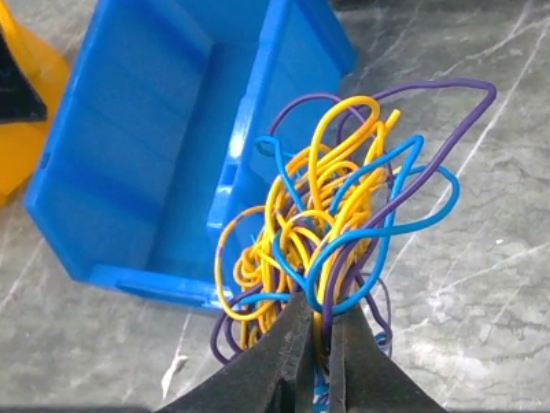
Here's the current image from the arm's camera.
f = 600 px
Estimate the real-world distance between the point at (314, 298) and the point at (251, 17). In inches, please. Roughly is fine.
15 inches
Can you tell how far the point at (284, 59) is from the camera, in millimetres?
369 millimetres
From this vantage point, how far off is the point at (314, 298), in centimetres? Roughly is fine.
13 centimetres
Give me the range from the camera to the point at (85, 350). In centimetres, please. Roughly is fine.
48 centimetres
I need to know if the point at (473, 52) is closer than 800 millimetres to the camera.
yes
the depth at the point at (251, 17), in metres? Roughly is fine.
0.47 metres
